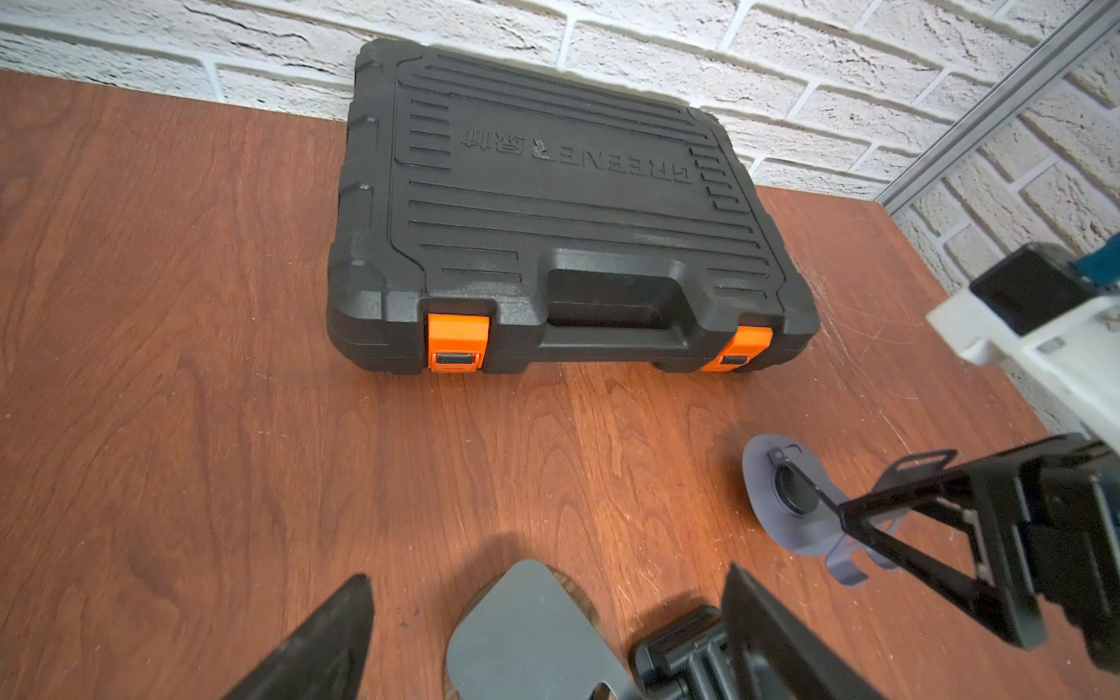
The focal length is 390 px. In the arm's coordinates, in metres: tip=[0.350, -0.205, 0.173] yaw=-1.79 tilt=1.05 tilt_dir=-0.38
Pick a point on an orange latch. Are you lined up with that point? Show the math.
Orange latch: at (457, 336)
Spot straight below the gripper: (484, 605)
Gap right in the picture ~ -0.031 m
Gap up in the picture ~ 0.131 m
Picture right, in the arm's axes = (cos(yaw), sin(yaw)) = (cos(-1.79), sin(-1.79)) = (-0.217, -0.976)
Picture up, in the arm's axes = (-sin(yaw), cos(yaw)) = (0.976, -0.217)
Move = gap right * picture right + gap up * picture up = -0.031 * (-0.217, -0.976) + 0.131 * (0.976, -0.217) = (0.135, 0.002) m
Target = tip + move = (0.350, -0.205) + (0.135, 0.002) = (0.485, -0.203) m
Length of the move = sqrt(0.135**2 + 0.002**2) = 0.135 m
Lined up (within 0.02 m)? 0.135 >= 0.02, so no
